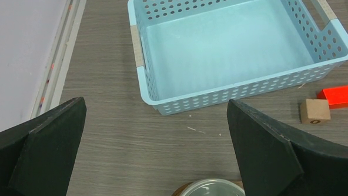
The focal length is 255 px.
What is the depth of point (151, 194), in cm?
37.3
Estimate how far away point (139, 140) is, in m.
0.413
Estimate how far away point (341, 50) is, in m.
0.347
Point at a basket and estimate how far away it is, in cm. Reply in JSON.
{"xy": [240, 43], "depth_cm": 45.8}
